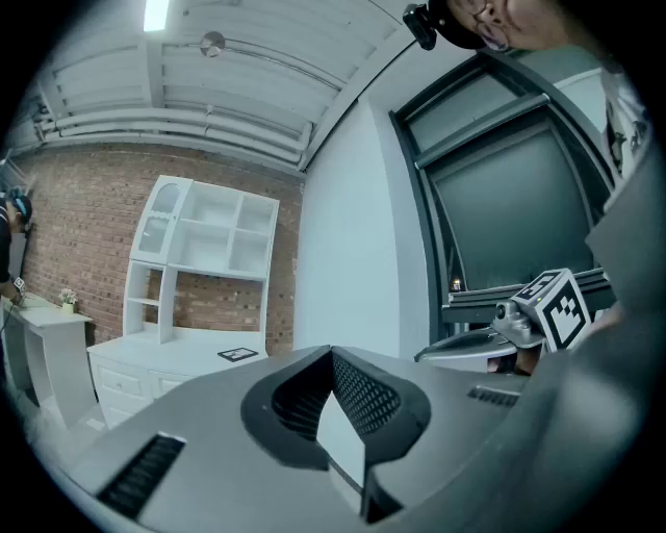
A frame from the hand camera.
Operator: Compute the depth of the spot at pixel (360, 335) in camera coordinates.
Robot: 65.9 cm
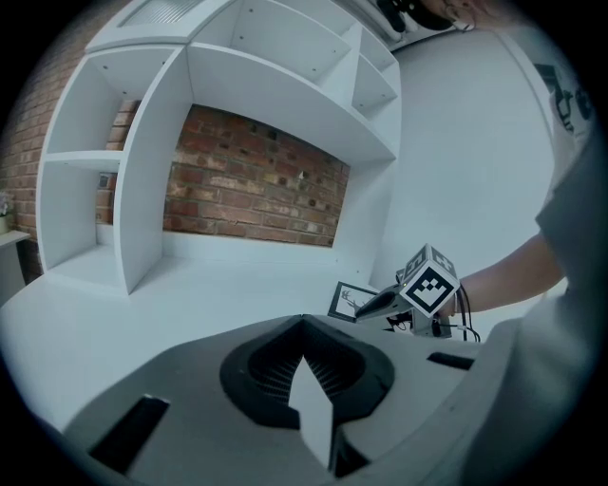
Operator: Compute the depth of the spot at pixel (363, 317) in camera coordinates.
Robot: 24.8 cm
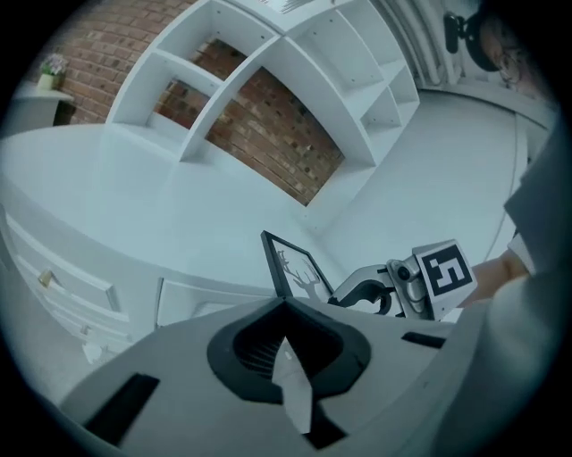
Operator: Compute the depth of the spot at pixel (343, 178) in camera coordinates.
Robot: 74.7 cm
